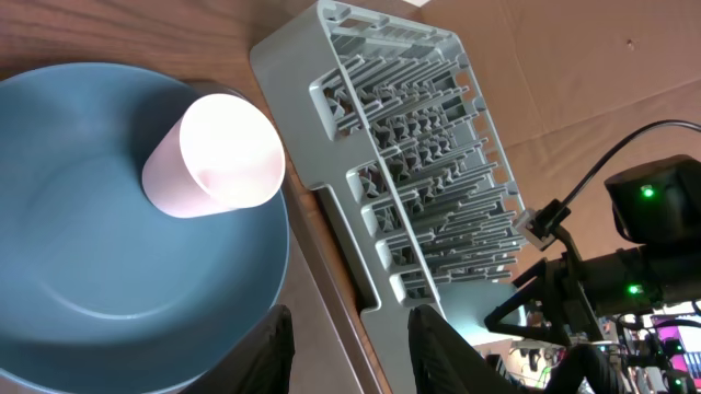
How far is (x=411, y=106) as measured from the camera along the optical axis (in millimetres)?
636

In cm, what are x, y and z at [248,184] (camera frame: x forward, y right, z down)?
(24.5, -7.2, -0.9)

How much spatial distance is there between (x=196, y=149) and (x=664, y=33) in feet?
2.91

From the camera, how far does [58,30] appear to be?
0.830 ft

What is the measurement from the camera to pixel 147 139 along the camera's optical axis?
26.9cm

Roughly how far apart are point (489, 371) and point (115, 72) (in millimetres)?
270

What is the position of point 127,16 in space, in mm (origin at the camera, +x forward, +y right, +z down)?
(297, -190, -153)

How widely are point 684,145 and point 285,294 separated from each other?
853mm

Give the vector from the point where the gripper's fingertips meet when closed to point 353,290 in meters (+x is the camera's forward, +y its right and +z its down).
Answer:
(0.320, 0.001, 0.075)

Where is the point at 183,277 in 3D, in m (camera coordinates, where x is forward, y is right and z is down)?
(0.268, -0.128, 0.060)

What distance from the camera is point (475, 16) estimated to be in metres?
0.85

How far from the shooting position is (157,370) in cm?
21.2

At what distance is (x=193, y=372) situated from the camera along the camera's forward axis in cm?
21.7

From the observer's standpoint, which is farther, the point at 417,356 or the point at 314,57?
the point at 314,57

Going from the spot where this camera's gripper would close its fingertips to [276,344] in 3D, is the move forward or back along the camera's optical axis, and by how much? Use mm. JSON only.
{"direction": "back", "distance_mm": 21}

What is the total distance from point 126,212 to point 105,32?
0.15 m

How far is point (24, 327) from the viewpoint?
189 mm

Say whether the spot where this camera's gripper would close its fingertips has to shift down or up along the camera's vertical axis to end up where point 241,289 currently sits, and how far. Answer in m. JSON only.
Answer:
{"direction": "down", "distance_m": 0.038}

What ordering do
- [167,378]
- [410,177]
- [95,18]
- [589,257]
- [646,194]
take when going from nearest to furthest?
[167,378]
[95,18]
[646,194]
[410,177]
[589,257]

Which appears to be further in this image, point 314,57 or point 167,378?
point 314,57

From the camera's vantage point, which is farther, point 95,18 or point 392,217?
point 392,217

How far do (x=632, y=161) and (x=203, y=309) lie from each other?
0.90 metres

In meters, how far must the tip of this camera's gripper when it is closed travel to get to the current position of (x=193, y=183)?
0.15

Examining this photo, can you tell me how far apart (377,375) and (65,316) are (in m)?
0.31

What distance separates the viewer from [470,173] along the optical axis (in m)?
0.73

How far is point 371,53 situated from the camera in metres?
0.54

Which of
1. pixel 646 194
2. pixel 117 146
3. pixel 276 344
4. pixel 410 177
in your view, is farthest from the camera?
pixel 410 177
